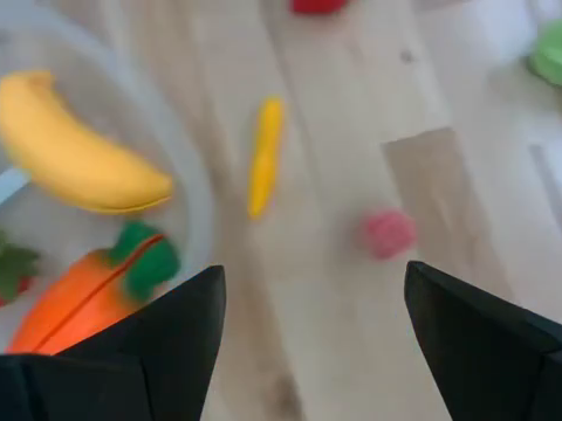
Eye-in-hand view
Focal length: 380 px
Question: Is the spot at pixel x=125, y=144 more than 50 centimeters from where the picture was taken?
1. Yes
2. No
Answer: 2. No

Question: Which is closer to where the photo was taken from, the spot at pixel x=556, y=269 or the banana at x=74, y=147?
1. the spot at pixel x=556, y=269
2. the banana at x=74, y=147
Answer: 2. the banana at x=74, y=147

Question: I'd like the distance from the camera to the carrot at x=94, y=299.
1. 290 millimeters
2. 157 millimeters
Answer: 2. 157 millimeters

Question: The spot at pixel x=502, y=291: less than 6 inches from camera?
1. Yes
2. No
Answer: 2. No

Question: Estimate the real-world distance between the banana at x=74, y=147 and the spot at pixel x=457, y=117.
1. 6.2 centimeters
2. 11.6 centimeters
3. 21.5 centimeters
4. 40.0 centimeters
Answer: 3. 21.5 centimeters

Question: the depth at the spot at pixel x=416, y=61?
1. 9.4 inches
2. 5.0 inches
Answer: 1. 9.4 inches

